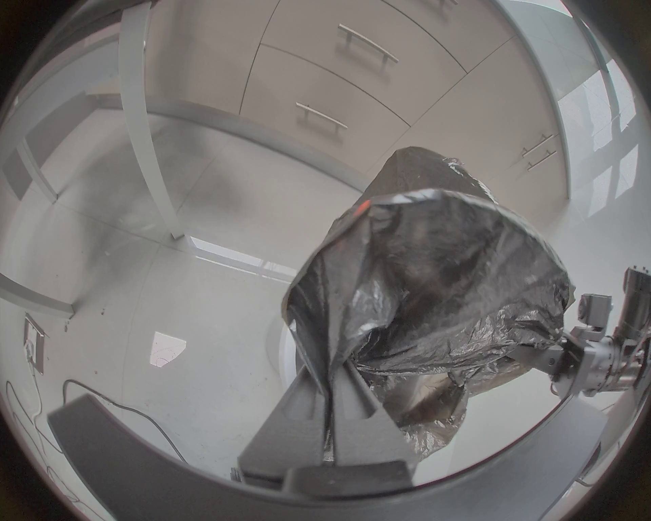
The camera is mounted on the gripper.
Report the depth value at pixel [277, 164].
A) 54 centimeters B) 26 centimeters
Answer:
A)
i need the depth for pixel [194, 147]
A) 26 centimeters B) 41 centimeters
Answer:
B)
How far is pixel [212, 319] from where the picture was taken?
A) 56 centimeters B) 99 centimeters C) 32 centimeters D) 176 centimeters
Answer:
C)
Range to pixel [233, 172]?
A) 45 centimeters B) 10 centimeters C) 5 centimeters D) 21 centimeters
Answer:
A)
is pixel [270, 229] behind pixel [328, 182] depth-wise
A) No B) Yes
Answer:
A)
